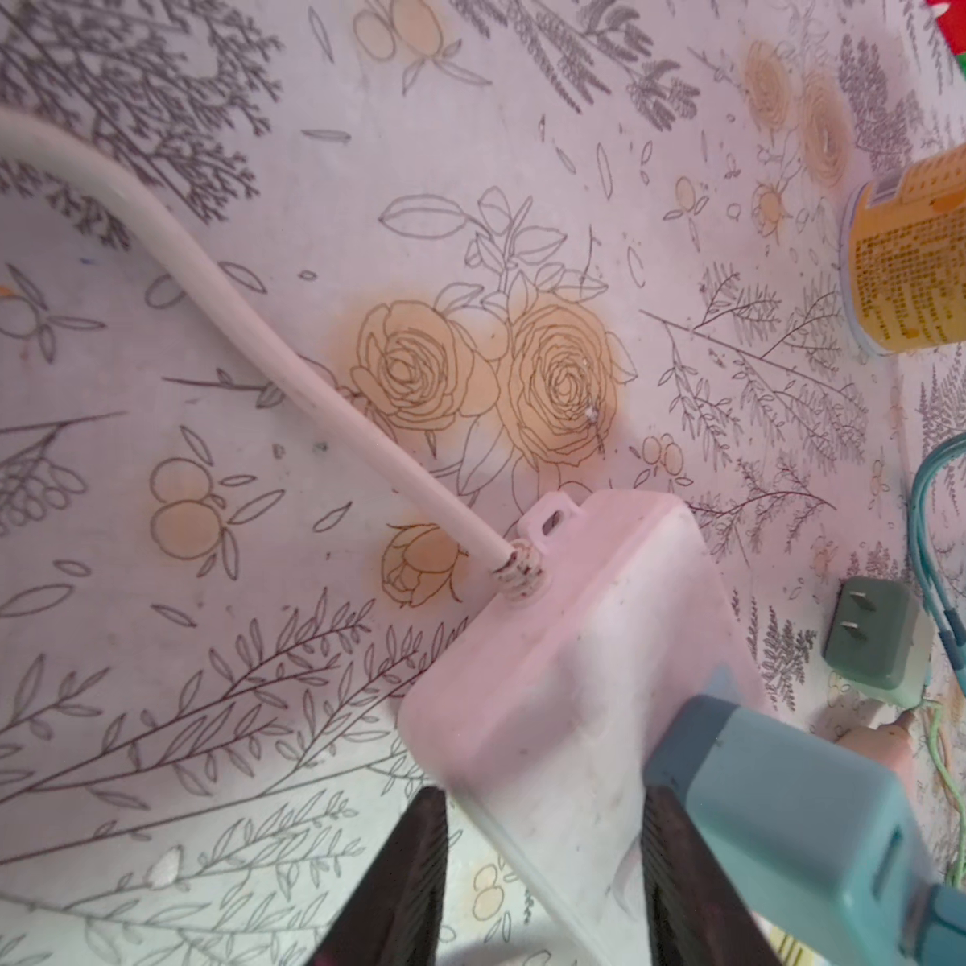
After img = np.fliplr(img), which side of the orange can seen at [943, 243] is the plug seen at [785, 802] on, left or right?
Right
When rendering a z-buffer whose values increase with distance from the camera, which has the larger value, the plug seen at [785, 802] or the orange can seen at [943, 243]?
The orange can
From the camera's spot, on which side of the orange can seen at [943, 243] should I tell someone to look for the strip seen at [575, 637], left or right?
Left
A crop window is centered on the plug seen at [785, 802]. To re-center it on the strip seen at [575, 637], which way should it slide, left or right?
Left
